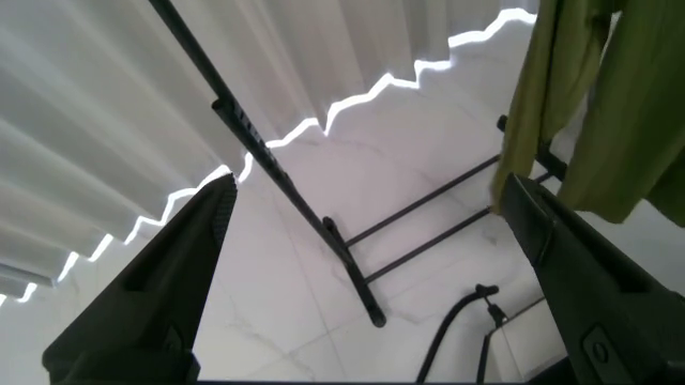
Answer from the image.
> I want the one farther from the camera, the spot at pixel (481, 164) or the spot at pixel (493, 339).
spot at pixel (481, 164)
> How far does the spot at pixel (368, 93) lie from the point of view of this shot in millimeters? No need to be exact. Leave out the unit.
1482
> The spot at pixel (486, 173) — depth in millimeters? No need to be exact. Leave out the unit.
1156
